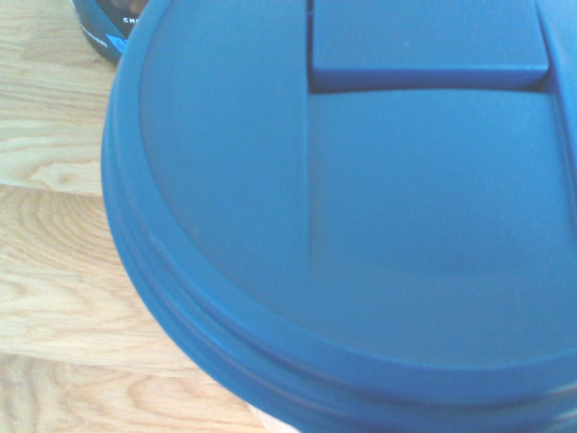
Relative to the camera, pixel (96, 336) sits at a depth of 29.1 cm.
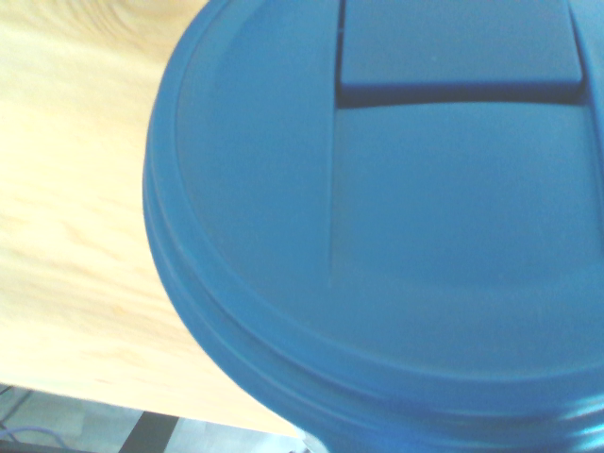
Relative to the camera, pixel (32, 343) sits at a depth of 42.8 cm.
